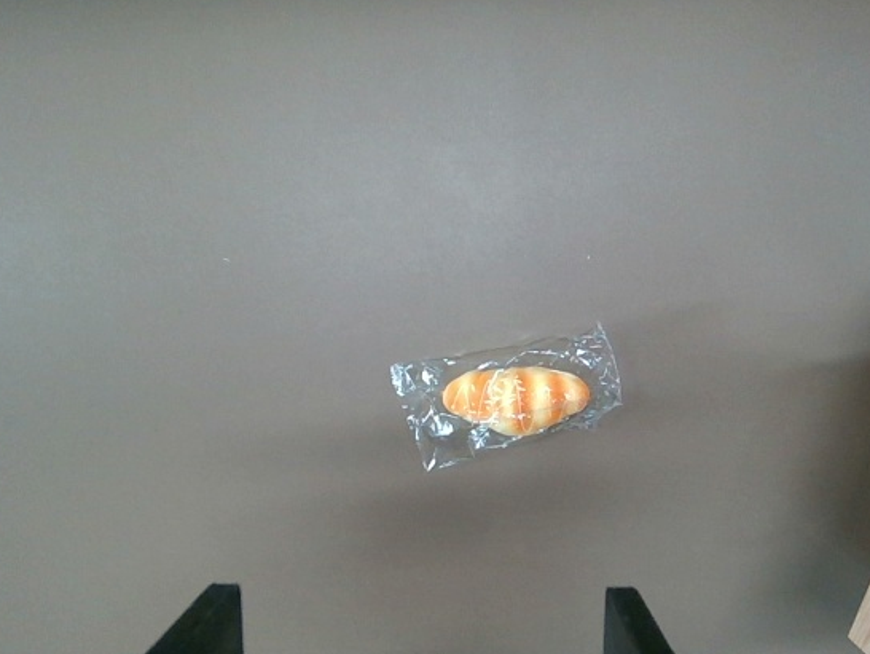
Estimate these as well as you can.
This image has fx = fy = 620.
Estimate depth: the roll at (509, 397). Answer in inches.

21.2 inches

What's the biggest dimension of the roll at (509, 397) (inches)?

5.1 inches

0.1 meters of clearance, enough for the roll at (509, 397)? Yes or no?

yes

